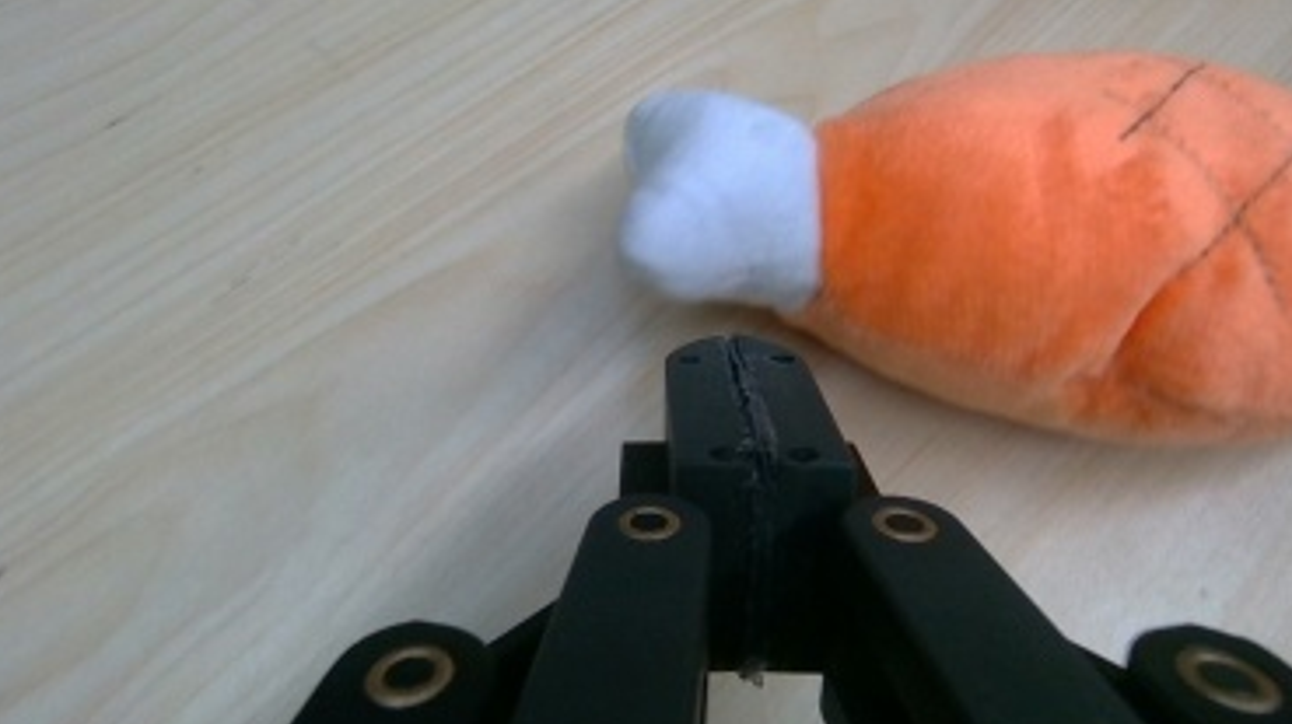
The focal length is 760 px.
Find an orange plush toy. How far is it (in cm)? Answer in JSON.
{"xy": [1087, 236], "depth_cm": 11.2}
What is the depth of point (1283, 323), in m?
0.108
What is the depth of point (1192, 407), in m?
0.115
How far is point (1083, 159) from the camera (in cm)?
11.4
